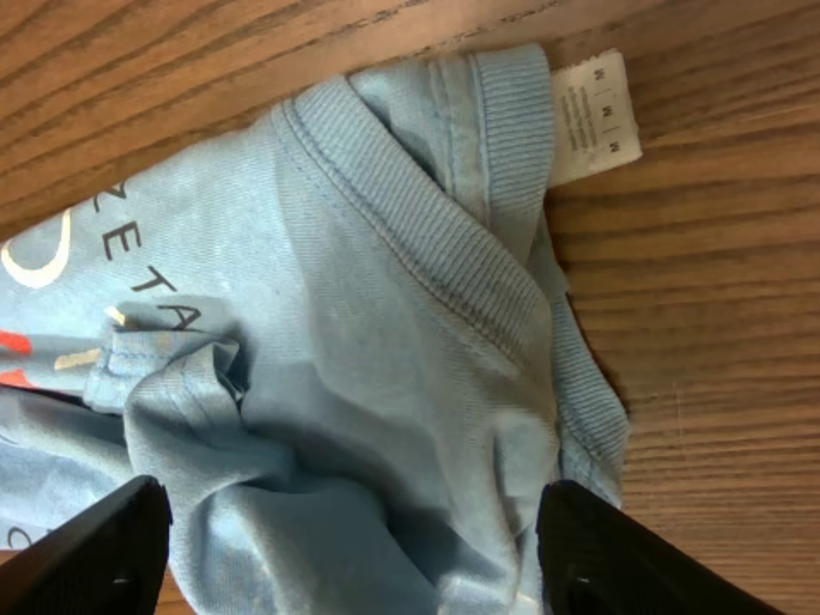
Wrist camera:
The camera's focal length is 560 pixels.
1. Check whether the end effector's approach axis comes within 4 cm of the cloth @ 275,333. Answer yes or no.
Yes.
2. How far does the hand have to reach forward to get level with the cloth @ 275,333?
2.9 in.
